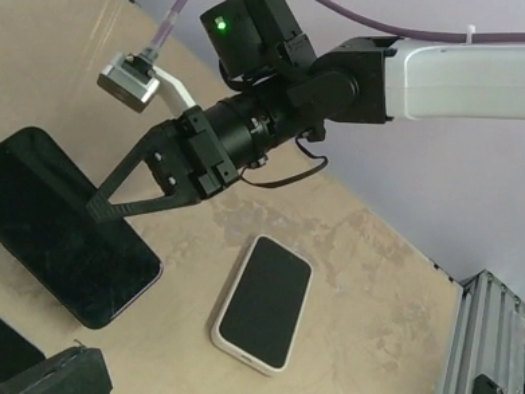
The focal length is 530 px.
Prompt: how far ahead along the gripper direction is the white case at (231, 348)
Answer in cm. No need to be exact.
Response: Around 28 cm

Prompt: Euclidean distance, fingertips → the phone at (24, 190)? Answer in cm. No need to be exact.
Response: Around 36 cm

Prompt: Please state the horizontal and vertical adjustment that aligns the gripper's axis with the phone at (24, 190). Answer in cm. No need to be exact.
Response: 23 cm to the left and 9 cm down

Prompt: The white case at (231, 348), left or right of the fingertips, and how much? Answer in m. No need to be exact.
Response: 0.10 m to the left

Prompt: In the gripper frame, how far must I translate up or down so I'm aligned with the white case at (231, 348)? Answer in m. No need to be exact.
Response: 0.25 m down

